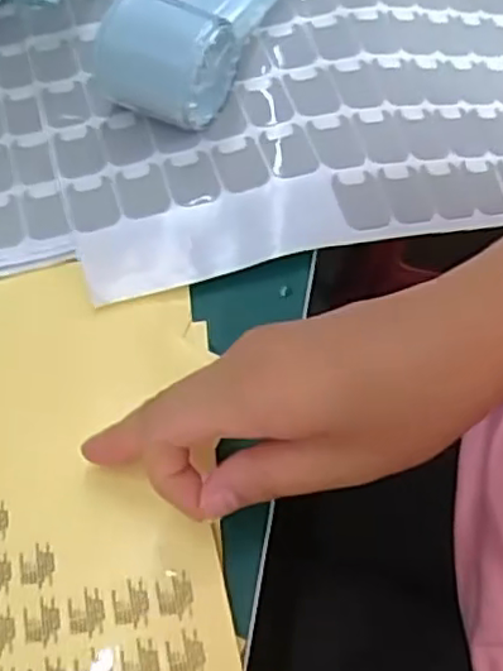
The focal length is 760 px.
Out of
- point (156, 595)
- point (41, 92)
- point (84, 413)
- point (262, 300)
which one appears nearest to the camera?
point (156, 595)

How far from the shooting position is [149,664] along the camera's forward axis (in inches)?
10.76

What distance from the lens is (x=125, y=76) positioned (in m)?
0.39

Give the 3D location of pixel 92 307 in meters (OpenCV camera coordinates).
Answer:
(-0.075, -0.013, 0.352)

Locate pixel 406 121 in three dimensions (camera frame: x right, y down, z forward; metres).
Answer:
(0.083, -0.116, 0.421)

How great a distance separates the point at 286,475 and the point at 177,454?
3.7cm

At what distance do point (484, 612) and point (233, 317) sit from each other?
0.18 m

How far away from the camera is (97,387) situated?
13.18 inches

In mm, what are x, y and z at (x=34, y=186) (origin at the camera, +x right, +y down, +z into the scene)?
(-113, -78, 386)

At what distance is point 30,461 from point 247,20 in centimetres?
28.0

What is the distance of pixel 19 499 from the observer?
30.5 cm

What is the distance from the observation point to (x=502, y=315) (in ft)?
0.83

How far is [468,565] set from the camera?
1.295 feet

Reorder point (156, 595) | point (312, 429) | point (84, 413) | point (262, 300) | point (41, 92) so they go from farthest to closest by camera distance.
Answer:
1. point (41, 92)
2. point (262, 300)
3. point (84, 413)
4. point (156, 595)
5. point (312, 429)

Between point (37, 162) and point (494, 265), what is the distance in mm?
241

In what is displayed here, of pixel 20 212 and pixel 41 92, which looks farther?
pixel 41 92

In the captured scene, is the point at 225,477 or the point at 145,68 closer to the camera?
the point at 225,477

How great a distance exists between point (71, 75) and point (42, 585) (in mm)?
283

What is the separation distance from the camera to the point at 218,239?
0.37 m

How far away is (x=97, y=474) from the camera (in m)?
0.31

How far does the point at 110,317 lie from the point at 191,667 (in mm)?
157

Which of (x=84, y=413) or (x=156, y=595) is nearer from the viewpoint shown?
(x=156, y=595)

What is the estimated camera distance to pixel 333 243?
1.220ft
